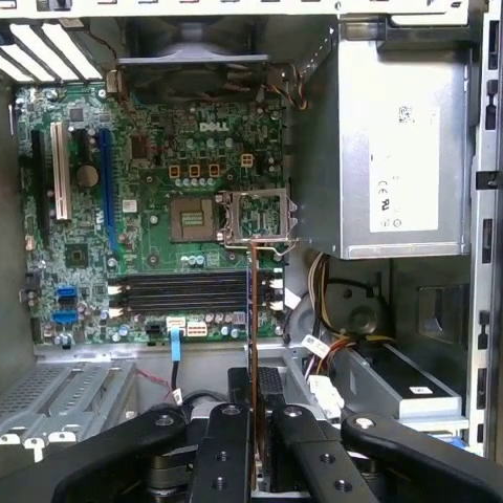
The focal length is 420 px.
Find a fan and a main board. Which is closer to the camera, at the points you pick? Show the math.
Fan: at (189, 60), depth ≈ 23.8 cm
Main board: at (128, 182), depth ≈ 38.4 cm
Comparison: 23.8 < 38.4
Closer to the camera: fan
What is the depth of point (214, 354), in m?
0.420
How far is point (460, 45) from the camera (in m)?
0.239
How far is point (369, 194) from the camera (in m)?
0.250
